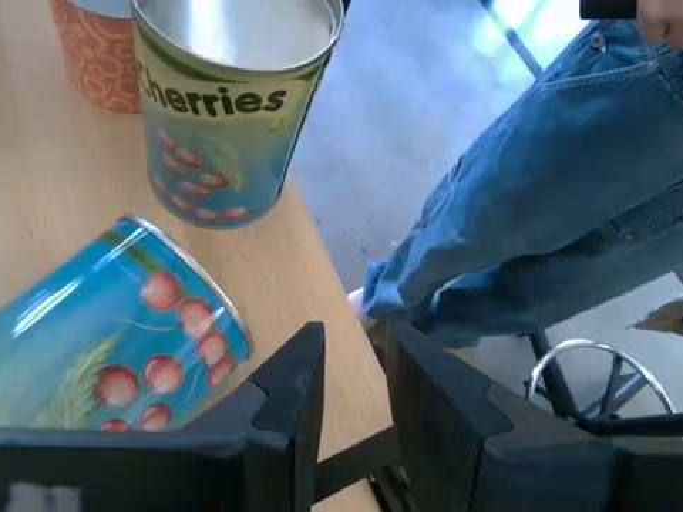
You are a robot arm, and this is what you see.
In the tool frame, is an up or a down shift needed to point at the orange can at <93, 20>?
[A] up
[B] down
A
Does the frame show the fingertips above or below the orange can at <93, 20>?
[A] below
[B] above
A
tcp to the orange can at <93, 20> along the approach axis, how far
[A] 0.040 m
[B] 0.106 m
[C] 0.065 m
B
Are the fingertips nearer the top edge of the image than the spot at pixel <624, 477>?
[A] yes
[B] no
A
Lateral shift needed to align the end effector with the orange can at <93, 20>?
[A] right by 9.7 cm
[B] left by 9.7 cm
B
